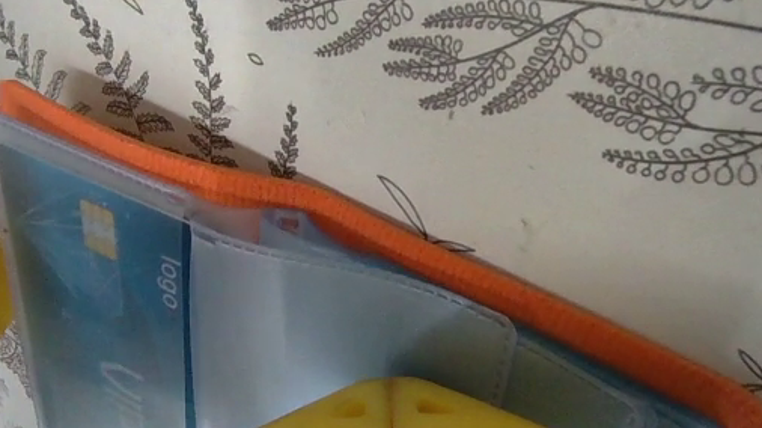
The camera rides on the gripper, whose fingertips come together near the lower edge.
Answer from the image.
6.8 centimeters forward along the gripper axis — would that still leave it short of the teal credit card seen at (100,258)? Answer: No
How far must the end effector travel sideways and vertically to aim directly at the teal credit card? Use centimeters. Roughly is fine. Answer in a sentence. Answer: Shift it 6 centimeters left and 1 centimeter up.
